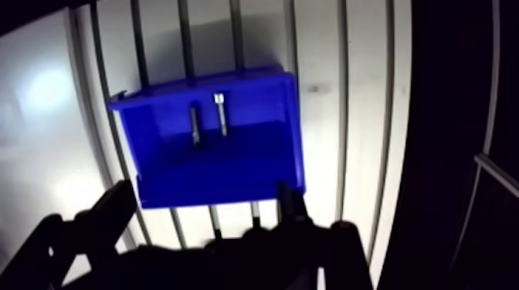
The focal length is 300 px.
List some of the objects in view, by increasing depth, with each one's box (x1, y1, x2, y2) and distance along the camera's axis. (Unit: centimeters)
- silver metal bolt: [213, 93, 227, 136], 27.4 cm
- blue plastic bin: [109, 67, 305, 208], 29.7 cm

